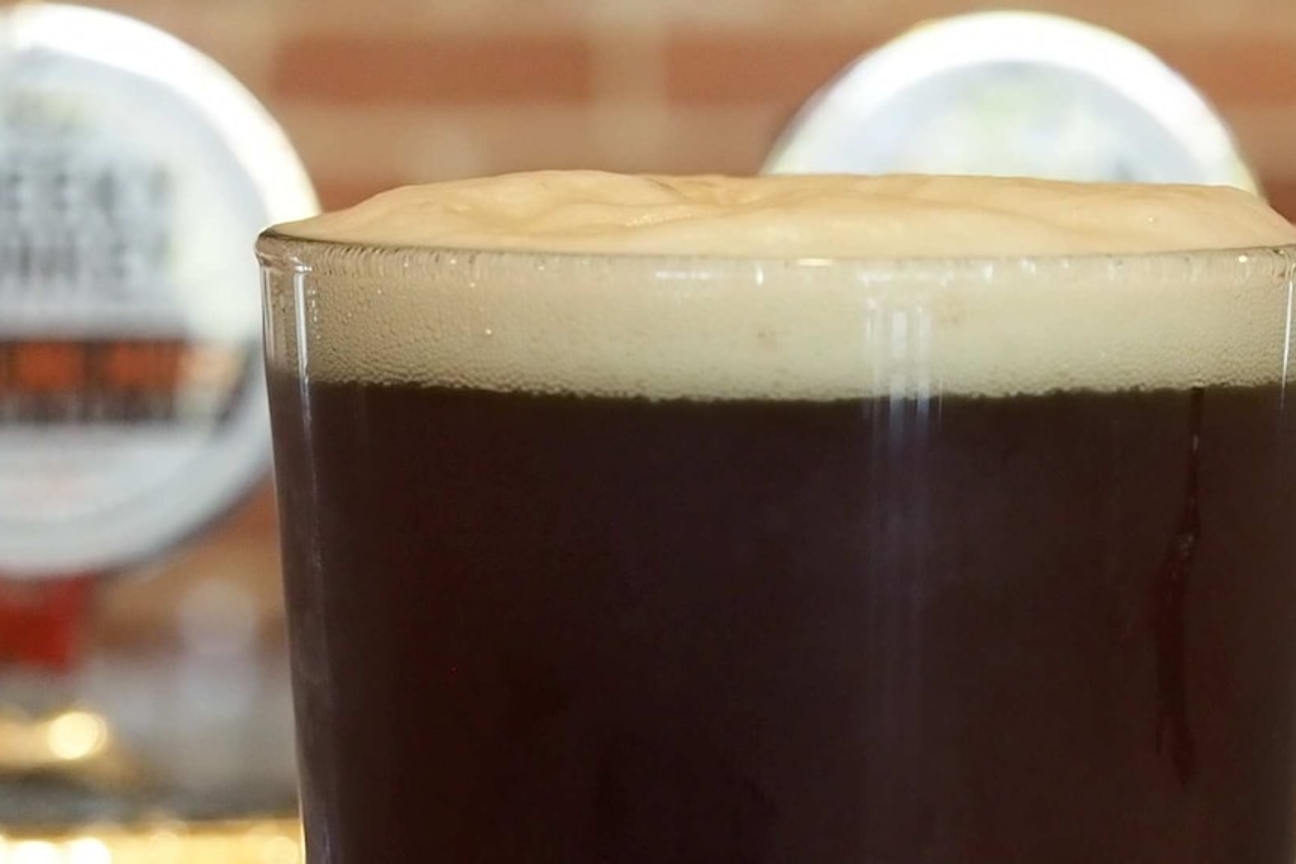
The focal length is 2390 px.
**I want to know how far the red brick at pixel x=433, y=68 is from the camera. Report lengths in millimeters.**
1602 millimeters.

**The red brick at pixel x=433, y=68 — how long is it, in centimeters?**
21.0 centimeters.

